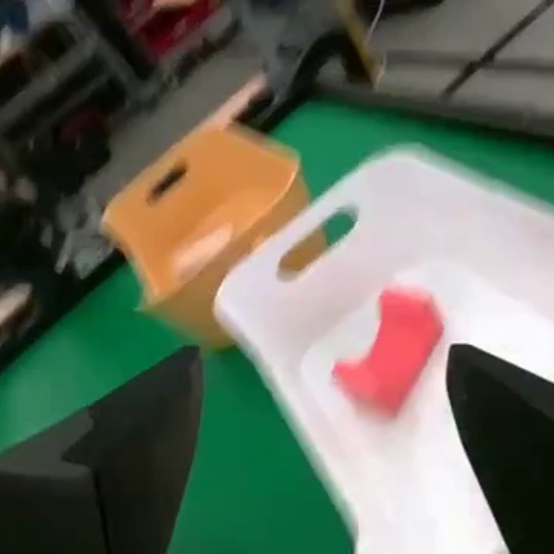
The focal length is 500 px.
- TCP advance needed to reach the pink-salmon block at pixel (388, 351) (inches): 5.6
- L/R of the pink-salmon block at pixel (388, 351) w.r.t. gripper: right
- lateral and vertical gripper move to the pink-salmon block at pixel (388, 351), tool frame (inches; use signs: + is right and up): [2.0, -2.9]
